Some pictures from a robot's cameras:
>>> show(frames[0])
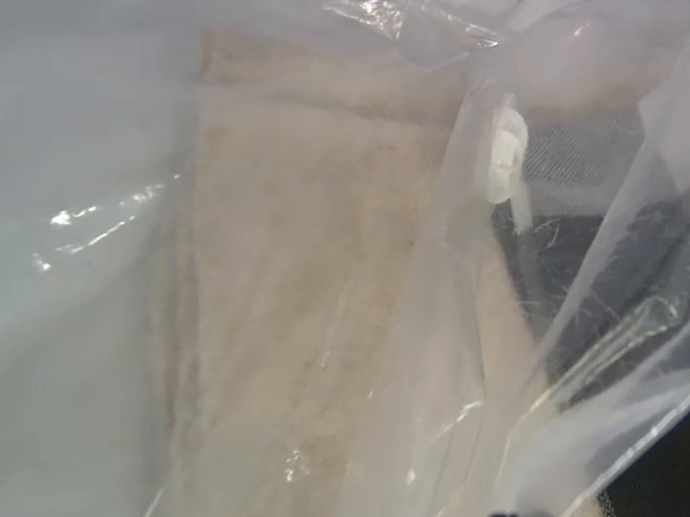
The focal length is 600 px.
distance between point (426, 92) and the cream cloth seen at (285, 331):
130mm
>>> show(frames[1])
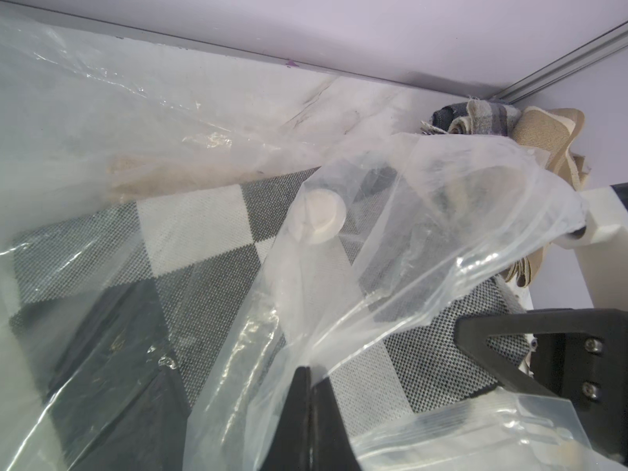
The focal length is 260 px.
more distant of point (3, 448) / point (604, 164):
Point (604, 164)
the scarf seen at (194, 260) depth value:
234mm
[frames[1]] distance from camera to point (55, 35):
204mm
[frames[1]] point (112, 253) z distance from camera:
206mm
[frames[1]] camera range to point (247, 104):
278mm
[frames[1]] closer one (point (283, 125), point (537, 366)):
Point (537, 366)
